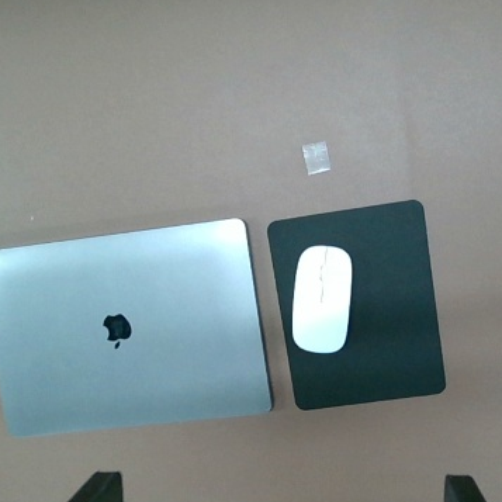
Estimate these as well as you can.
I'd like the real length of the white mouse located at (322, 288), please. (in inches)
It's 4.3 in long.
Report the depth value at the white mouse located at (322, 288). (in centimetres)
The depth is 55.8 cm.
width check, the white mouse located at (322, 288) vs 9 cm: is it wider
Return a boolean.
False
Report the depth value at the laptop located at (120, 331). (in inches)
Close to 23.2 in.
